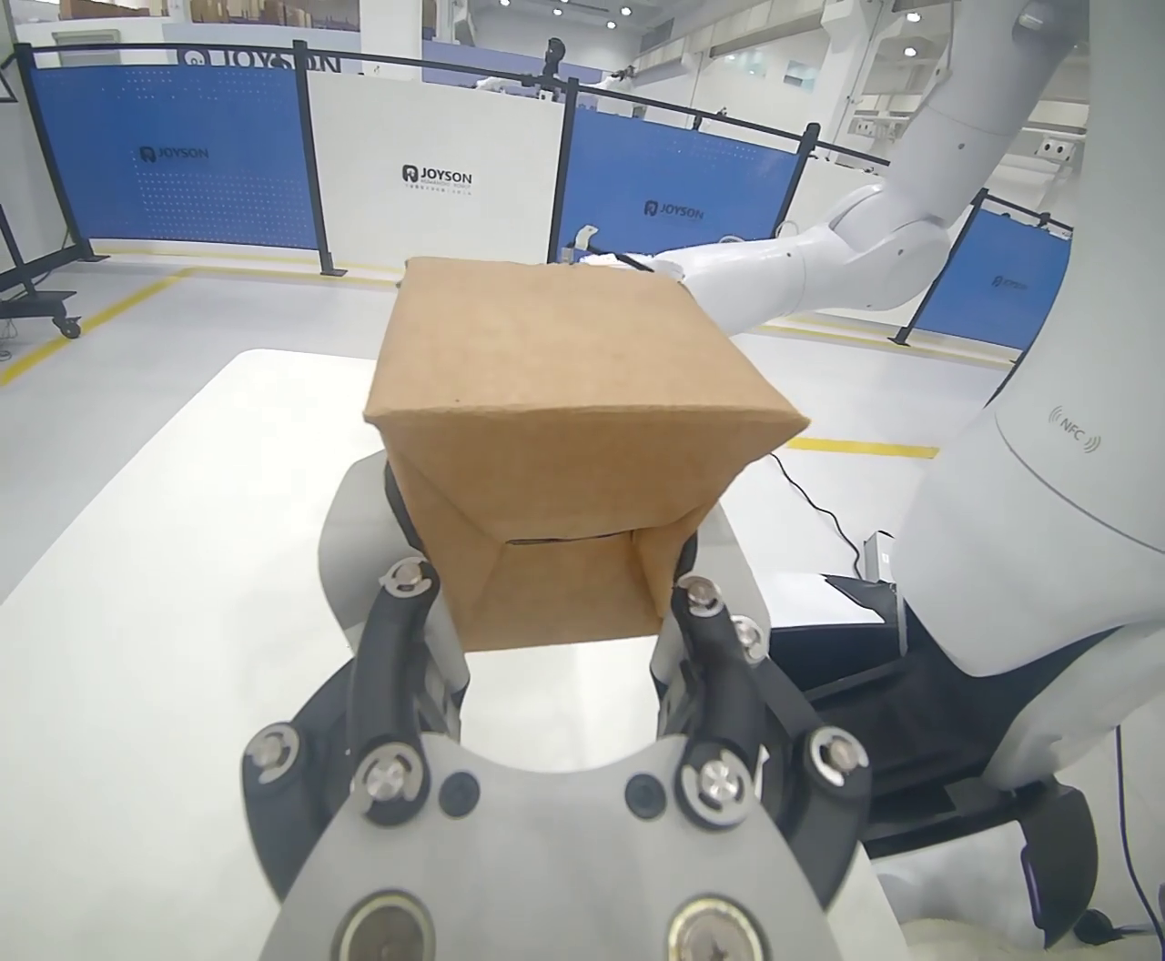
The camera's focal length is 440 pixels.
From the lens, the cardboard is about 7 centimeters away.
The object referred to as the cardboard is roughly 11 centimeters long.
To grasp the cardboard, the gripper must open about 7 centimeters.
